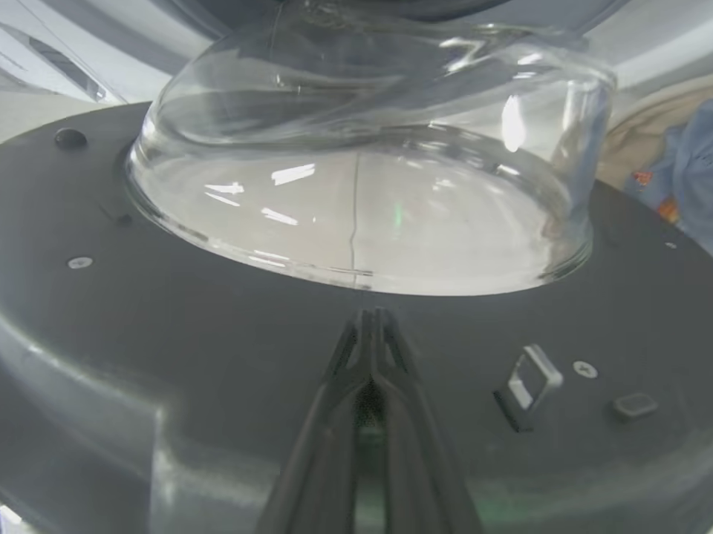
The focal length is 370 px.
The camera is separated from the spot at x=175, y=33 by 0.26 meters.
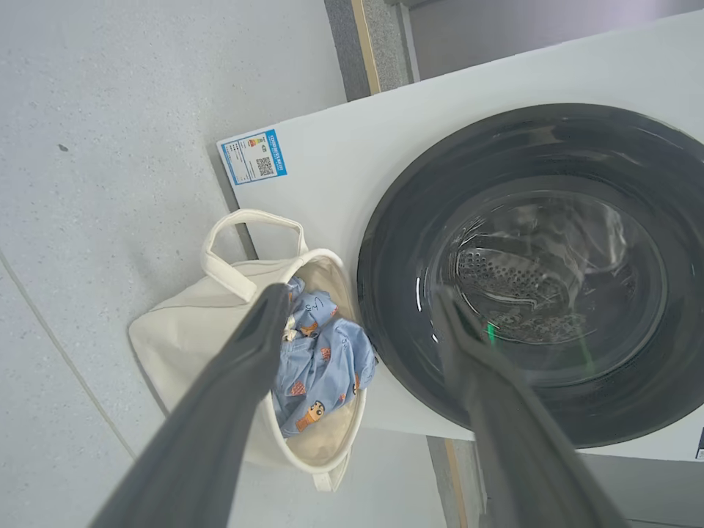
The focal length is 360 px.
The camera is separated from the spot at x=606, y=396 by 0.48 meters.
